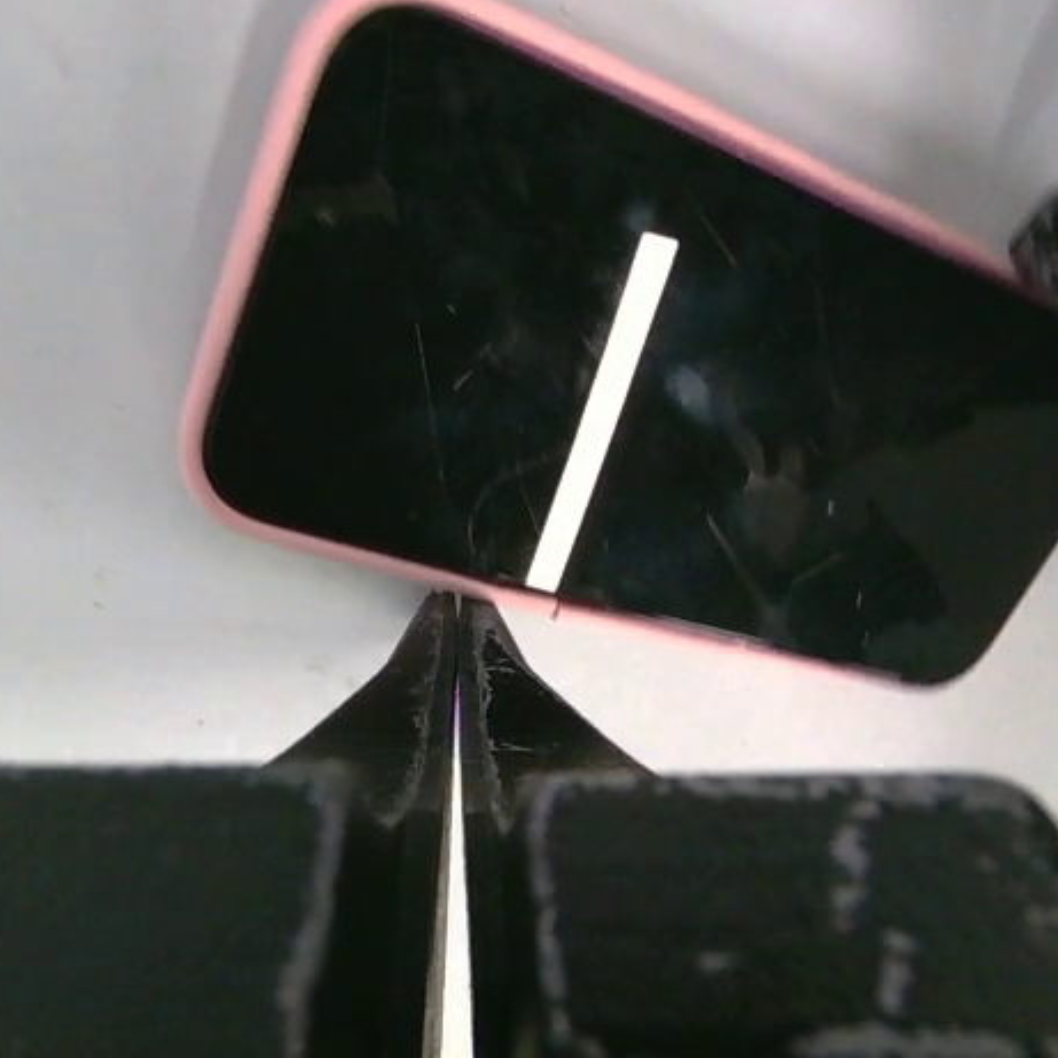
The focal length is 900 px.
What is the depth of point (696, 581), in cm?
15.8
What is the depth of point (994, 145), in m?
0.146
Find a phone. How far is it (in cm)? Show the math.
Pixel: (804, 464)
Opposite edges: (564, 593), (763, 172)
Size in the image = √((763 − 564)² + (593 − 172)²) = 466 px
Real size ≈ 7.2 cm
Distance = focal length × real size / size in the image = 900 × 7.2 / 466 = 13.9 cm
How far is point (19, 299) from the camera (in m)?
0.117
